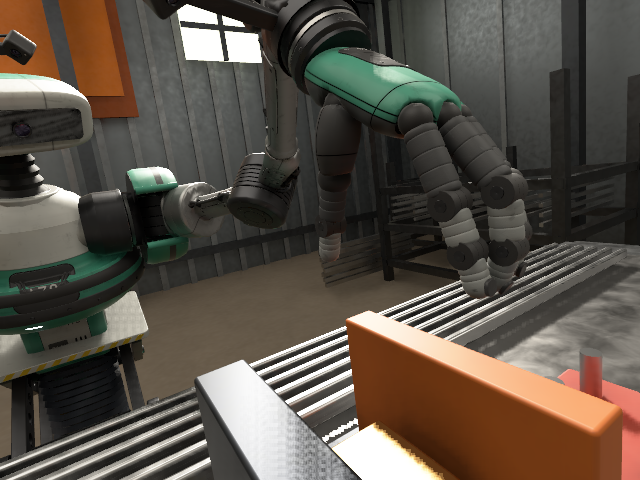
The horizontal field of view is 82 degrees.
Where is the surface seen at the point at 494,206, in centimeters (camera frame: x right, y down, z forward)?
(8.4, -1.6, 17.5)

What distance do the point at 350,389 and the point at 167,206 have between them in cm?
46.4

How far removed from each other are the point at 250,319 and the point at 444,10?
431.0 cm

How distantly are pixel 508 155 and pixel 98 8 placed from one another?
14.113 feet

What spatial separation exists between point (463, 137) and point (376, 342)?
18.3 cm

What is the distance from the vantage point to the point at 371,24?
537.1 cm

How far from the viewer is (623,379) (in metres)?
0.45

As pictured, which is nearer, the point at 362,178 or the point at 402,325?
the point at 402,325

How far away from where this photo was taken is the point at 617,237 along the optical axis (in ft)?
11.40

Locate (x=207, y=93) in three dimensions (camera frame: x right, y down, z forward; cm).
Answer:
(-131.8, -171.7, 428.3)

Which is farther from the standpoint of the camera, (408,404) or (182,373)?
(182,373)

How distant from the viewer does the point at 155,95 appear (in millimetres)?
3942

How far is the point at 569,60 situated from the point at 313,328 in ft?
9.47

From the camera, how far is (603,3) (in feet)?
10.55

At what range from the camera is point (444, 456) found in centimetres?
25.9

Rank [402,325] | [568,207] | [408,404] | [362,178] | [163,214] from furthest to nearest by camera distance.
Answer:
[362,178]
[568,207]
[163,214]
[402,325]
[408,404]

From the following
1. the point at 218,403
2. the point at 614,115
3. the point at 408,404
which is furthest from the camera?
the point at 614,115

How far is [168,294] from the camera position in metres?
3.99

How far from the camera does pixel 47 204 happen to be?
61.1 centimetres

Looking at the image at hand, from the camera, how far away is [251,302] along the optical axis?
11.036 ft

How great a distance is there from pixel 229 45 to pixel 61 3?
1599mm

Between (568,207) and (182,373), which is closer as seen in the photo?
(568,207)

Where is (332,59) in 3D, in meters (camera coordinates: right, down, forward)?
(0.007, -0.108, 0.219)
